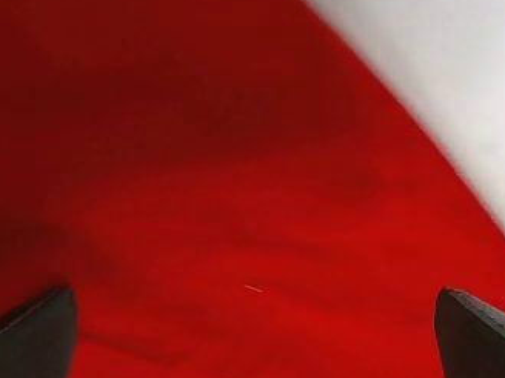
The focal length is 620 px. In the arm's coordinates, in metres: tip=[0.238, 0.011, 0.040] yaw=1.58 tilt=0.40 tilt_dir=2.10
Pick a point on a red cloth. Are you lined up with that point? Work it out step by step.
Red cloth: at (60, 76)
Where the gripper would land: (212, 218)
Gap right in the image ~ -0.032 m
Gap up in the image ~ 0.048 m
Image right, in the arm's axes = (cos(yaw), sin(yaw)) = (cos(1.58), sin(1.58)) = (-0.009, 1.000)
Image up, in the arm's axes = (-sin(yaw), cos(yaw)) = (-1.000, -0.009)
Move = gap right * image right + gap up * image up = -0.032 * (-0.009, 1.000) + 0.048 * (-1.000, -0.009) = (-0.048, -0.032) m
Goal = tip + move = (0.238, 0.011) + (-0.048, -0.032) = (0.190, -0.021) m
Distance to move = sqrt((-0.048)**2 + (-0.032)**2) = 0.058 m
Lined up (within 0.02 m)? 0.058 >= 0.02, so no
